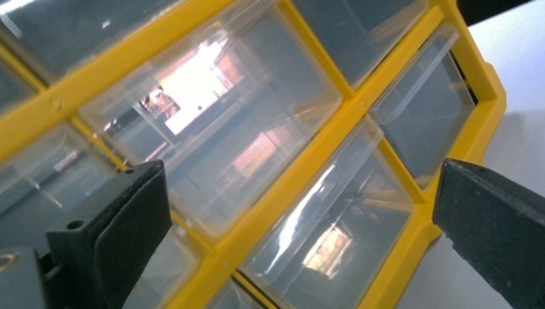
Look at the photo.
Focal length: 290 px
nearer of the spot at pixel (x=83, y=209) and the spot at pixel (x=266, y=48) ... the spot at pixel (x=83, y=209)
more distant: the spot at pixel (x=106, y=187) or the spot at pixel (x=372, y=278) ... the spot at pixel (x=372, y=278)
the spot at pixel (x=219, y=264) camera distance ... 13.2 centimeters
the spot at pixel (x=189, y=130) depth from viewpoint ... 14.1 centimeters
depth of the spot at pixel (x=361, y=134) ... 17.5 centimeters
